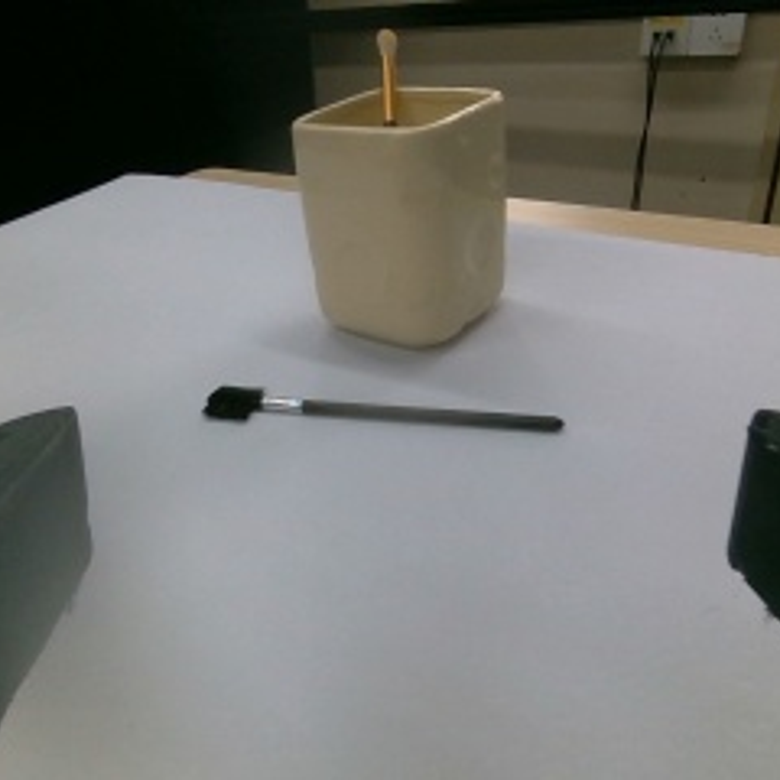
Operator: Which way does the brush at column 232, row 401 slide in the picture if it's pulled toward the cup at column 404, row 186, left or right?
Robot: right
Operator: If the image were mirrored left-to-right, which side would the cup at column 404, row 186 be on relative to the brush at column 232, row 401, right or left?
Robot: left
